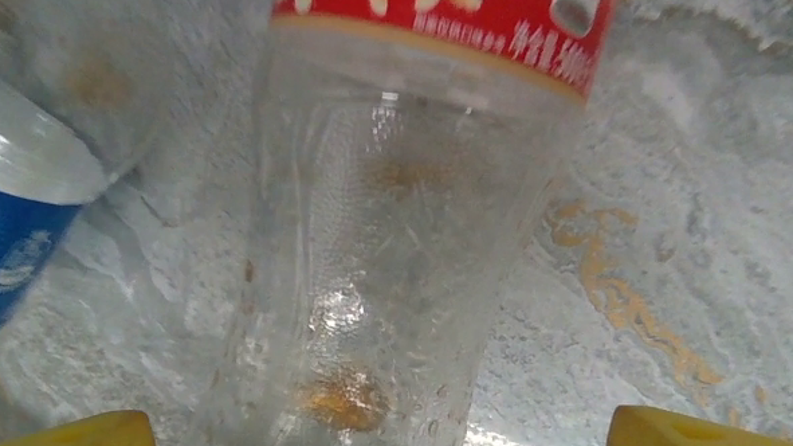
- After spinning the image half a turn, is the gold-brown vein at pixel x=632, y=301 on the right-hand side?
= no
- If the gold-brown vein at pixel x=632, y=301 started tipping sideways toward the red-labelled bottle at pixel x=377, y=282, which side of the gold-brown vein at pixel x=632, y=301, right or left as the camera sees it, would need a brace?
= left
